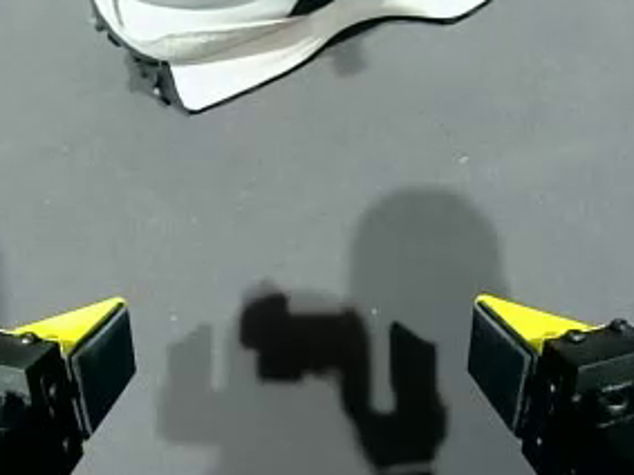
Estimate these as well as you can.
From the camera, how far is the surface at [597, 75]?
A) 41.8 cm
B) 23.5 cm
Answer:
B
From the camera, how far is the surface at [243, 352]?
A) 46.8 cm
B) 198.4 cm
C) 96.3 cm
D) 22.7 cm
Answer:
D
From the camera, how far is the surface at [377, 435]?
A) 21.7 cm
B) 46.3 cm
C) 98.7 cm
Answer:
A
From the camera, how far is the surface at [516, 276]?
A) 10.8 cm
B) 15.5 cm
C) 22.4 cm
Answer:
C
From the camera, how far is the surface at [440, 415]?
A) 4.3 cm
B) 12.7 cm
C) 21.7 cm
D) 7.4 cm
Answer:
C
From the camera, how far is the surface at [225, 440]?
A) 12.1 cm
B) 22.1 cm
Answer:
B
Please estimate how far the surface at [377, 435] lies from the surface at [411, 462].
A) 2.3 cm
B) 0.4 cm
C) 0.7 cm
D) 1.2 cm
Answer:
A
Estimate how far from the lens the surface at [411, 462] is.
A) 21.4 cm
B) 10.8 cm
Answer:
A
